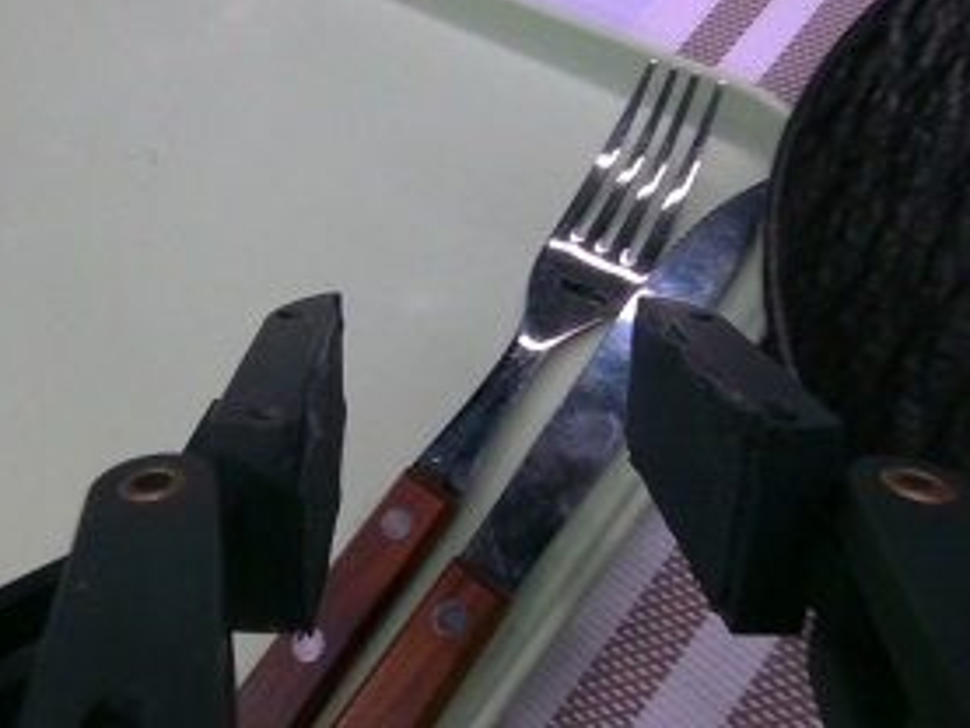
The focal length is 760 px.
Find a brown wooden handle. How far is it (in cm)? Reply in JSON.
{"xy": [432, 652], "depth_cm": 13.2}
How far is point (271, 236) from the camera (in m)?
0.198
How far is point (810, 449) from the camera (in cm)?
7.0
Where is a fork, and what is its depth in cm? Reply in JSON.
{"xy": [600, 253], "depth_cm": 17.0}
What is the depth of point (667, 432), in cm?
9.0
